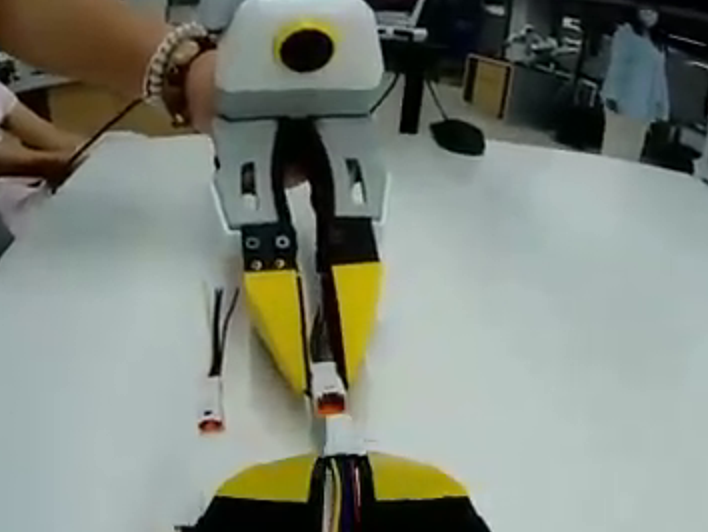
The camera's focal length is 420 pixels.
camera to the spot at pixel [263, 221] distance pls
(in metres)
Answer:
0.179 metres from the camera.
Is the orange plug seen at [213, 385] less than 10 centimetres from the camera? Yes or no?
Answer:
no
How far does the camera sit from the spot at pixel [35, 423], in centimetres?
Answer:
It's 14.2 centimetres away.
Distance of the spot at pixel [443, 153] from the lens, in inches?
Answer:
It's 20.8 inches away.
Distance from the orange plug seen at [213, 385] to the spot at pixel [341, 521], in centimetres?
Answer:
Around 9.7 centimetres, point to point.
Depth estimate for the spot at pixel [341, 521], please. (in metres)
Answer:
The camera is 0.103 metres from the spot at pixel [341, 521].
